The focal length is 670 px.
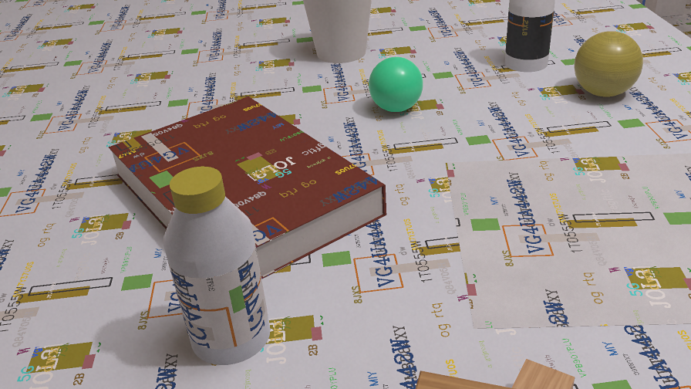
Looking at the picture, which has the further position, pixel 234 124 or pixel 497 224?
pixel 234 124

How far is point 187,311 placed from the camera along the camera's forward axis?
419 mm

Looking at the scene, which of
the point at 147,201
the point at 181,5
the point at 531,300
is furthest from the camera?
the point at 181,5

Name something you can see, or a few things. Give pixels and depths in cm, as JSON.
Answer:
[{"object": "ball", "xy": [396, 84], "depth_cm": 67.2}, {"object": "bottle", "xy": [215, 269], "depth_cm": 39.3}, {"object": "book", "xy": [257, 178], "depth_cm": 56.2}]

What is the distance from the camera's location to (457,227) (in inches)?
21.29

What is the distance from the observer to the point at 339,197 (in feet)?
1.742

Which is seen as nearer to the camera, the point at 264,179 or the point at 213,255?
the point at 213,255

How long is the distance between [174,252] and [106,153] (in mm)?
326

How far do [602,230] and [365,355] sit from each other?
222 mm

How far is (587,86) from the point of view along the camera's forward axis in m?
0.691

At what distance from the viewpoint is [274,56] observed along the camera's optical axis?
855 millimetres

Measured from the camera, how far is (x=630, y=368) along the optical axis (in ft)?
1.358

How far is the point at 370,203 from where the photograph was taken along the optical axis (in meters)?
0.545

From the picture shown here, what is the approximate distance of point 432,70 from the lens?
31.11 inches

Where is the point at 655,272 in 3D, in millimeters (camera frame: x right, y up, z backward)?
(223, -56, -482)

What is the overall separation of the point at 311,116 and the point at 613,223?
12.83 inches

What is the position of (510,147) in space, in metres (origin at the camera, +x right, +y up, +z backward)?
(0.156, 0.045, -0.638)

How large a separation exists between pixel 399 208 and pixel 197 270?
0.729ft
